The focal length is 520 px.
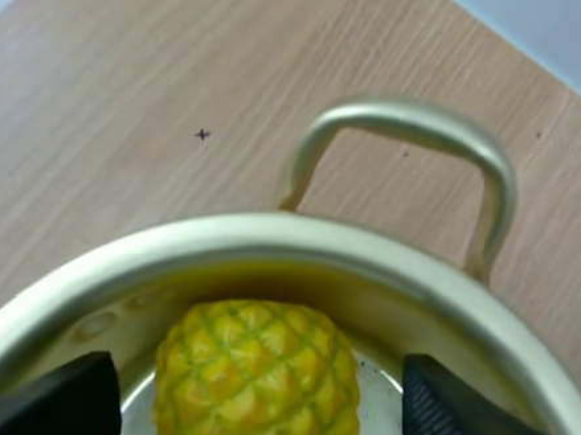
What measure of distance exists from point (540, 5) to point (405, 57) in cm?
6.7

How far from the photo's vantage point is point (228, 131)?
8.08 inches

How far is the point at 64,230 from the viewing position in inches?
7.66

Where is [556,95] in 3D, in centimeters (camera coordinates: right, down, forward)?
(11.1, -5.1, 20.9)

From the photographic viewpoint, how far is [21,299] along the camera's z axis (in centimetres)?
11.7

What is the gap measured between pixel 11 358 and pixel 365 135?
143 mm

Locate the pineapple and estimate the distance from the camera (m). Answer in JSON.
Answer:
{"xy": [257, 425], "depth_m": 0.109}

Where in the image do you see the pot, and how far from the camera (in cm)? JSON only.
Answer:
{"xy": [289, 241], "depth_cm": 11.9}

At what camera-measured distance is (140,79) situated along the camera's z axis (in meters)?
0.212

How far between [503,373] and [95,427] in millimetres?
89

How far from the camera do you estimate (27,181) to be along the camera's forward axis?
200 mm

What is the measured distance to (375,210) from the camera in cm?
19.6

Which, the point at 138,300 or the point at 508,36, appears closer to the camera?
the point at 138,300

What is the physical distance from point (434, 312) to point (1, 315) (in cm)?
9.7

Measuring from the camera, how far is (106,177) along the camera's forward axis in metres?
0.200

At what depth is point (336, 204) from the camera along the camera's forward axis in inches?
7.74

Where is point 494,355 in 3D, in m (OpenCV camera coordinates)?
(0.046, 0.031, 0.112)

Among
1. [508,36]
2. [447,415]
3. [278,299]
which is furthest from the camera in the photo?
[508,36]

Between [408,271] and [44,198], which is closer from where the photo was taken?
[408,271]
